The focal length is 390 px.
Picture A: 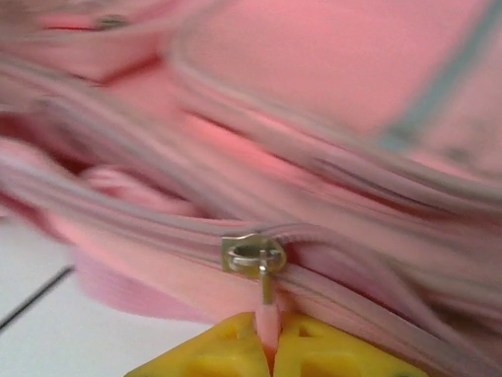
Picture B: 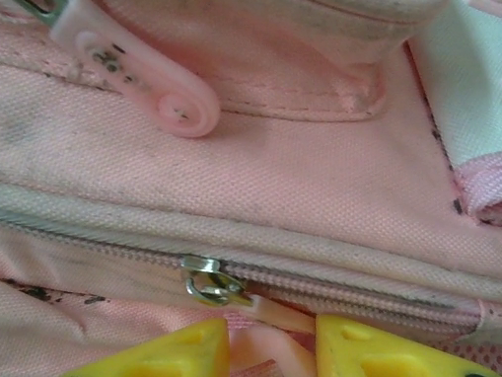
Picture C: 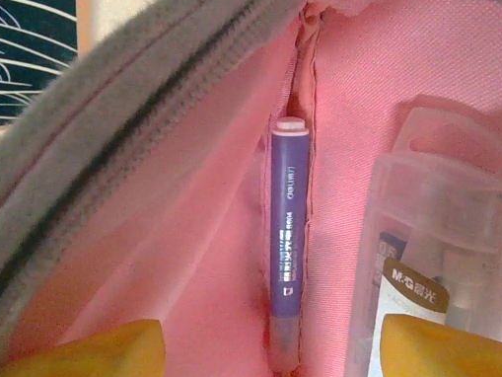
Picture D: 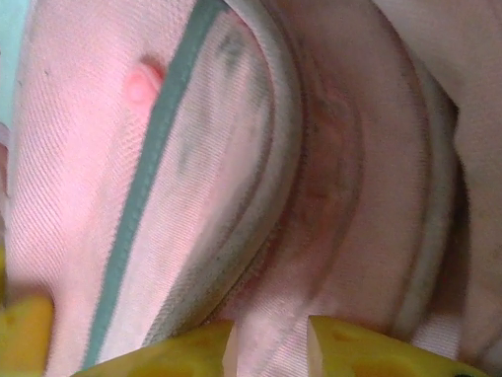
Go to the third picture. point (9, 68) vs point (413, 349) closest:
Point (413, 349).
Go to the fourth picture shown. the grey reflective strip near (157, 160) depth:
112 mm.
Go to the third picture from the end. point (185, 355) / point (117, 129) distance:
50 mm.
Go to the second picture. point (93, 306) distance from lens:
103 mm.
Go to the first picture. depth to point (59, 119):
130 mm.
